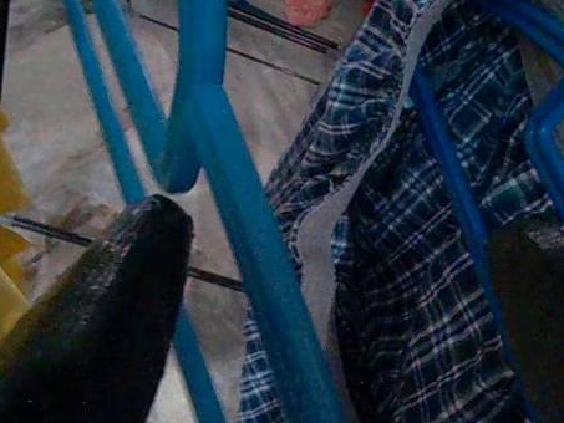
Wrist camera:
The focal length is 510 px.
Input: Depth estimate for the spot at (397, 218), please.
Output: Approximately 10.4 inches.
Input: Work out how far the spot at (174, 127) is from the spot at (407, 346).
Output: Approximately 7.3 inches.
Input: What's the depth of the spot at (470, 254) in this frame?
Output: Approximately 8.6 inches.
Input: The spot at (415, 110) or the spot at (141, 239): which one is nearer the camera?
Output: The spot at (141, 239).
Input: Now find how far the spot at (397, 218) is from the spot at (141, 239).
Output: Approximately 7.8 inches.
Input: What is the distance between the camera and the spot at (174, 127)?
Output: Approximately 4.6 inches.
